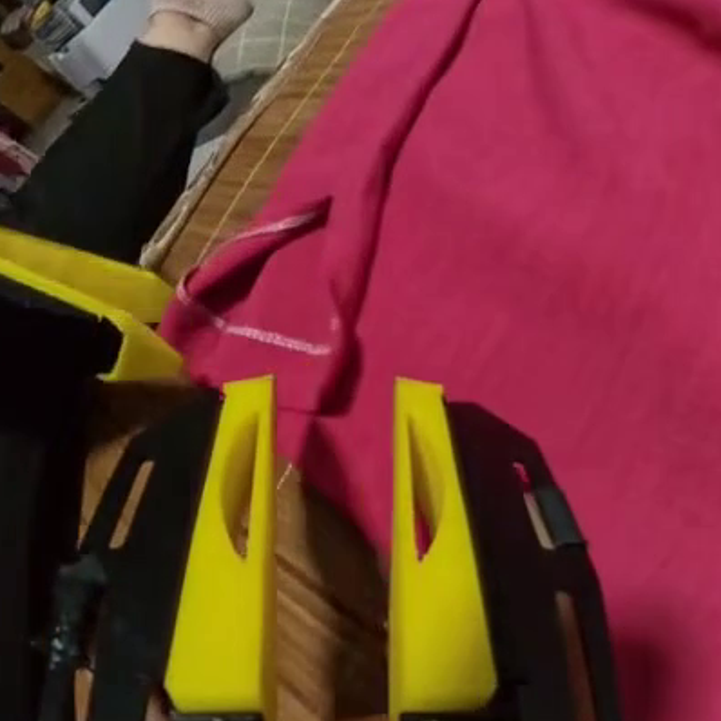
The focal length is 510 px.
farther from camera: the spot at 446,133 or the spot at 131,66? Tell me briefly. Probably the spot at 131,66.
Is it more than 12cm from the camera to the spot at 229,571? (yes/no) No.
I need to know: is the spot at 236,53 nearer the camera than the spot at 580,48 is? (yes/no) No.
